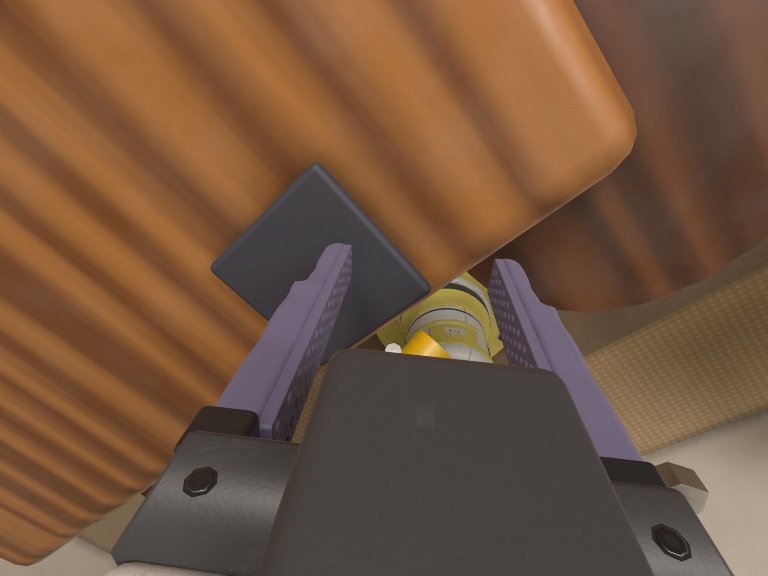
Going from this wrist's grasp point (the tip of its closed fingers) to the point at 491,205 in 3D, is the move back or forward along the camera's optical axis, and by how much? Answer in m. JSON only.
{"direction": "forward", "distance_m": 0.033}

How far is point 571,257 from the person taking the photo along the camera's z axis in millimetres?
273

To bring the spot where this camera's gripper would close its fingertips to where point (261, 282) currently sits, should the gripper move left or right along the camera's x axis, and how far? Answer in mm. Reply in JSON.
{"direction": "left", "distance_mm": 84}

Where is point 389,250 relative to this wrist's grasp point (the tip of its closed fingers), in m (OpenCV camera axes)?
(-0.013, -0.011, 0.026)

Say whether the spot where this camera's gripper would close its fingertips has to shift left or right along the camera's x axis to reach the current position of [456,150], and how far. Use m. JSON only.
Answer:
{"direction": "right", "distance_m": 0.020}

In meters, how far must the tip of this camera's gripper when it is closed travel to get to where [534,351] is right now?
0.07

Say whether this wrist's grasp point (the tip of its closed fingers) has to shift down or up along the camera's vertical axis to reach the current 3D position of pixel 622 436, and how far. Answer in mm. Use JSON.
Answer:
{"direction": "down", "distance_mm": 40}

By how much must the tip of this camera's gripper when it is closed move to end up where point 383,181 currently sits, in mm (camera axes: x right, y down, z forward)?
(-16, -48, 32)

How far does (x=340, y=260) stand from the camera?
150 mm

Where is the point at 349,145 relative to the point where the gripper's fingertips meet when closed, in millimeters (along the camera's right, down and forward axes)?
(-34, -64, 25)

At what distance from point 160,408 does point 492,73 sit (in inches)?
12.90

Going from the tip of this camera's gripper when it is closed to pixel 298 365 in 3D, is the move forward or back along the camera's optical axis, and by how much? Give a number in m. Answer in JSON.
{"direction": "back", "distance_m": 0.073}

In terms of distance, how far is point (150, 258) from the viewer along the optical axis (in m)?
0.24

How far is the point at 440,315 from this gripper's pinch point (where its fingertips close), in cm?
75.4

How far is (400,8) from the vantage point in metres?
0.16

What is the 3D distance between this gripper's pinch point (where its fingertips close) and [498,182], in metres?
0.07

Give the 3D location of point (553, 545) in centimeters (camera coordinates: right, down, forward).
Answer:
(1.4, 2.1, 3.0)

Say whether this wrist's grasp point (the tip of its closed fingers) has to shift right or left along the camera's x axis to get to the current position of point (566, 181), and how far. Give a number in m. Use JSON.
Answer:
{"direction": "right", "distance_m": 0.077}

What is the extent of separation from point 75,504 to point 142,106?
1.361 ft

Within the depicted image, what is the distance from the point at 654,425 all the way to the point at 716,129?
4.535 ft
